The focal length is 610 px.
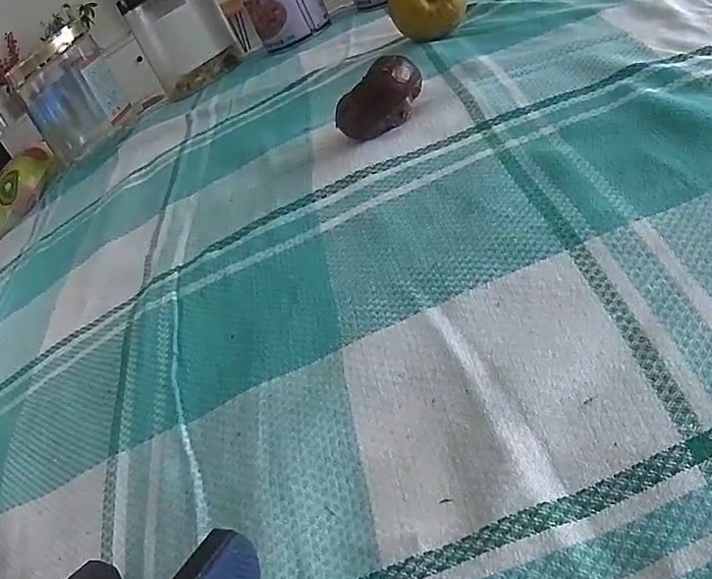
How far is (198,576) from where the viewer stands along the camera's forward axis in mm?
95

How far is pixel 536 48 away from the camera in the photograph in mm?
291

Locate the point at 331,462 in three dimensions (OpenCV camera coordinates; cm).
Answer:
(-0.8, 4.5, 15.7)

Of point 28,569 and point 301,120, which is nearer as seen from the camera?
point 28,569

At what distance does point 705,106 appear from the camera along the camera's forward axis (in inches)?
7.80

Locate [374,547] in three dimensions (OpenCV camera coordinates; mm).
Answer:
(2, 60, 134)

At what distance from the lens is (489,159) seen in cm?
23.0

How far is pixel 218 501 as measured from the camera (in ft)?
0.54

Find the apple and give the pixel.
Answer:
(427, 1)

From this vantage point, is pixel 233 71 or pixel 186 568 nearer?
pixel 186 568

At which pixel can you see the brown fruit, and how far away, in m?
[380, 98], 0.264 m

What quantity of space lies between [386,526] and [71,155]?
1.748ft

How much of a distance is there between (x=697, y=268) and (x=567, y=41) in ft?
0.60

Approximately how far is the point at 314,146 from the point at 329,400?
16.9 centimetres

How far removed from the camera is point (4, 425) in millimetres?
268

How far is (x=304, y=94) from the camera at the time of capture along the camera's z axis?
37.6cm

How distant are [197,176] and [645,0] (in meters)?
0.28

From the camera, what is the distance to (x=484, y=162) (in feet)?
0.76
